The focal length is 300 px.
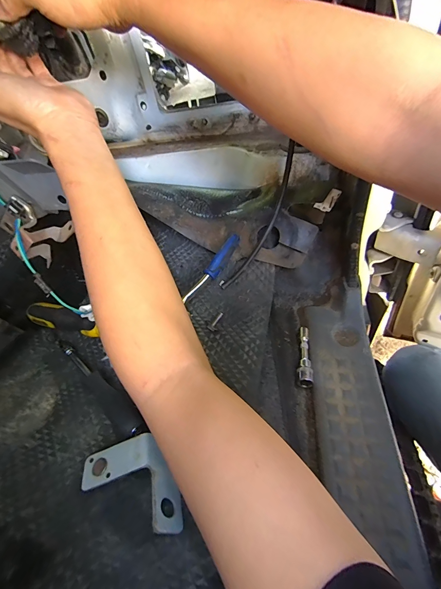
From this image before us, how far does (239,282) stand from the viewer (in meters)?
0.391

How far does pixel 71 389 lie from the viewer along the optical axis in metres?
0.327

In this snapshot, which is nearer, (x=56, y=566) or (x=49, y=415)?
(x=56, y=566)

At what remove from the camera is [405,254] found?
0.422 metres

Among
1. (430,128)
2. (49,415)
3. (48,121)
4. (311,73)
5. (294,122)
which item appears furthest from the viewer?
(49,415)

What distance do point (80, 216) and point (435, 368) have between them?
53.0 centimetres

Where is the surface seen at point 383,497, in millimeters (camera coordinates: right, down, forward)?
(125, 155, 227)

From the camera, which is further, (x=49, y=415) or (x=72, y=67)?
(x=72, y=67)

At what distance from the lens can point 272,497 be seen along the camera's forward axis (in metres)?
0.152

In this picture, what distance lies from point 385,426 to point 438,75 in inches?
10.20

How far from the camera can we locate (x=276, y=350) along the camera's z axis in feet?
1.083

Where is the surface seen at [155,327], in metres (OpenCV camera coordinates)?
(-0.054, 0.027, 0.247)

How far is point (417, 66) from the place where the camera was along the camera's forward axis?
17.9 cm

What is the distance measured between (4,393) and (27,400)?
34 millimetres

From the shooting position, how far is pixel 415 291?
51.1cm

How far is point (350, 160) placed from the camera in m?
0.222

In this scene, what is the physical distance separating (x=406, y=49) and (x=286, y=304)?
0.861ft

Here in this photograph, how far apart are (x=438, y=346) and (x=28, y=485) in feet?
1.987

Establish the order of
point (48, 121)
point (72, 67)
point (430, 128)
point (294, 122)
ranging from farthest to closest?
point (72, 67)
point (48, 121)
point (294, 122)
point (430, 128)

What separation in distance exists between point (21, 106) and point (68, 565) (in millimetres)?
370

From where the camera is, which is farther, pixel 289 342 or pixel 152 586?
pixel 289 342

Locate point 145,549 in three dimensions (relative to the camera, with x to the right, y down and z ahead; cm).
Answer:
(-5.4, 18.4, 21.4)

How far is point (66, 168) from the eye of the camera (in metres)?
0.277
